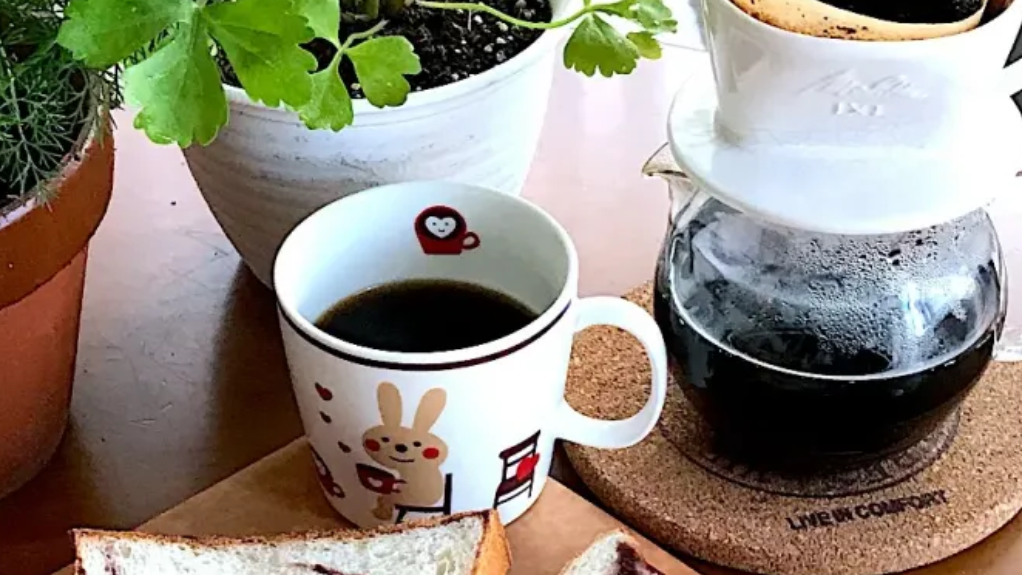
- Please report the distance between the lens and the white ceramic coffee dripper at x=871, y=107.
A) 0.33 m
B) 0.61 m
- B) 0.61 m
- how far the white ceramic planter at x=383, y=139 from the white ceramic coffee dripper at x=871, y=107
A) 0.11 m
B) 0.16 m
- B) 0.16 m
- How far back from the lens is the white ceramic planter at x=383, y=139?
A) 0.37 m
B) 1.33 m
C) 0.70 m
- C) 0.70 m
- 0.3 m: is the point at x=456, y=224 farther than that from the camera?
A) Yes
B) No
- A) Yes
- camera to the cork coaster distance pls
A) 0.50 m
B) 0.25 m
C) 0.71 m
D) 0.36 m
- C) 0.71 m
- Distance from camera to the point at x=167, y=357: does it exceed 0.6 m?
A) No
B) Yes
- B) Yes
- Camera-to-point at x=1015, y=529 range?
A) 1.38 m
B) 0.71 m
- B) 0.71 m
